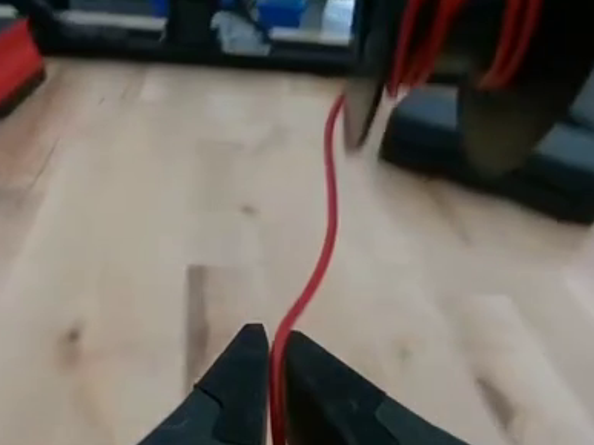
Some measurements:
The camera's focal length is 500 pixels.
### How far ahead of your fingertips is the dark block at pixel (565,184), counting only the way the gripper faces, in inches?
9.2 inches

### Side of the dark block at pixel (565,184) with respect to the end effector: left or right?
Right

